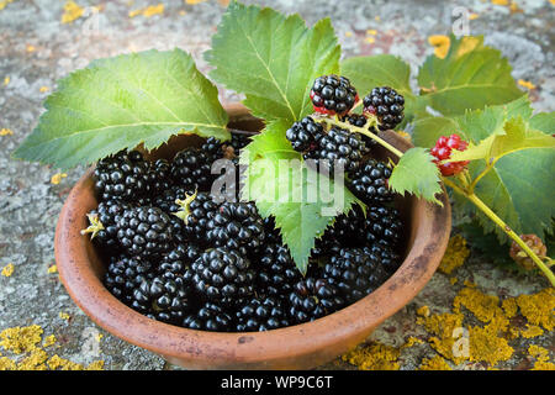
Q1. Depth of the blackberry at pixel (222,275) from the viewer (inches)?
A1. 13.4 inches

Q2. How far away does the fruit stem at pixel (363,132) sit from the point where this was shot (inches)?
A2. 14.1 inches

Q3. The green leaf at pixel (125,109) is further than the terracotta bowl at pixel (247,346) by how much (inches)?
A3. 3.0 inches

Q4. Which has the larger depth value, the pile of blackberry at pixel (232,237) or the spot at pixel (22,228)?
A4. the spot at pixel (22,228)

